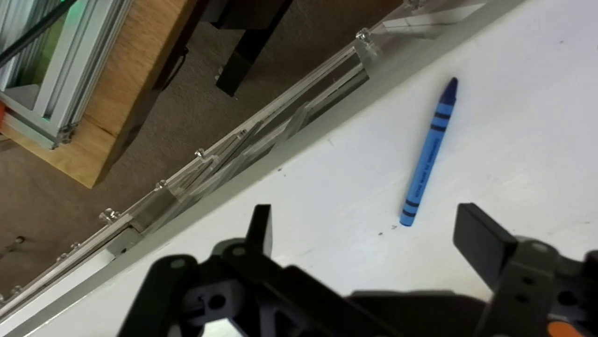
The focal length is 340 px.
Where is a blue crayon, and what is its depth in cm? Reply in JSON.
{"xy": [445, 106], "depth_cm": 18.0}
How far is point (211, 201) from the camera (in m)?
0.25
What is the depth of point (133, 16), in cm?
38.5
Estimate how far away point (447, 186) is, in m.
0.20
